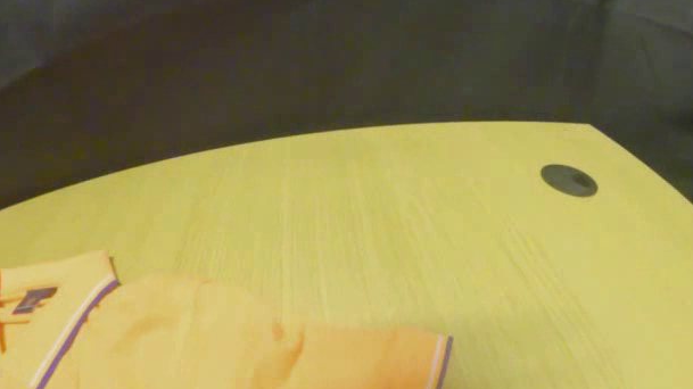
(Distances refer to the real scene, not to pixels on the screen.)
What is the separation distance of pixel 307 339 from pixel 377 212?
0.115 meters

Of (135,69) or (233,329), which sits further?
(135,69)

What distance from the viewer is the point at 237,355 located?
0.156m

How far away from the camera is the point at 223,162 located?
0.343m

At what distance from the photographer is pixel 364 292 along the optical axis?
0.186m

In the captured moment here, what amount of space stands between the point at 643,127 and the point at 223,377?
56.5 centimetres

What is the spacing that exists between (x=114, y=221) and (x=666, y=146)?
0.676m

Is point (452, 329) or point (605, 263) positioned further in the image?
point (605, 263)

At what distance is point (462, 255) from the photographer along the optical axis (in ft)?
0.673

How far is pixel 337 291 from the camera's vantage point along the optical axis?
189 mm

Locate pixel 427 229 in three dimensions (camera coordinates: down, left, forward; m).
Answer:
(0.025, -0.052, 0.229)

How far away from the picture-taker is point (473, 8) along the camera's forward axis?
328 millimetres

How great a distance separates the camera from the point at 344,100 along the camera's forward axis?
1.247 feet

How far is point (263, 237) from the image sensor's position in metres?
0.236

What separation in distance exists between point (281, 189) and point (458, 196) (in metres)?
0.135

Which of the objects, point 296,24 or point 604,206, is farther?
point 296,24

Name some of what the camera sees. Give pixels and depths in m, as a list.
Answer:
- wooden table (506,282): 0.183 m
- tabletop (569,181): 0.274 m
- orange polo shirt (142,385): 0.139 m

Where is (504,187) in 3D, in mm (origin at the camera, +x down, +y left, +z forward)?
(-11, -123, 269)
